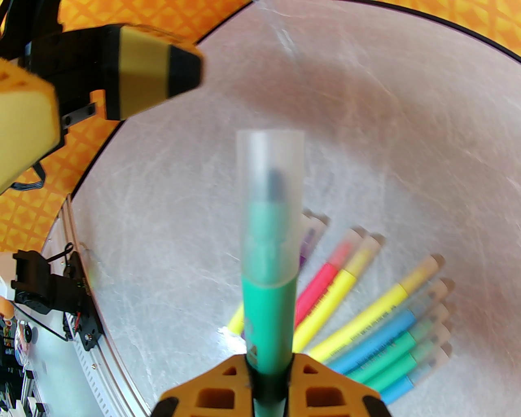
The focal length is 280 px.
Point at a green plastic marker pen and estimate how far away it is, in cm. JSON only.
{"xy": [270, 156], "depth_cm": 5.6}
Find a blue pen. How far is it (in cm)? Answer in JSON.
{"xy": [342, 364], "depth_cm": 18.9}
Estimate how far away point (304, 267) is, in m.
0.244
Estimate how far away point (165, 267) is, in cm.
31.8
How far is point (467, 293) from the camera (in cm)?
17.2
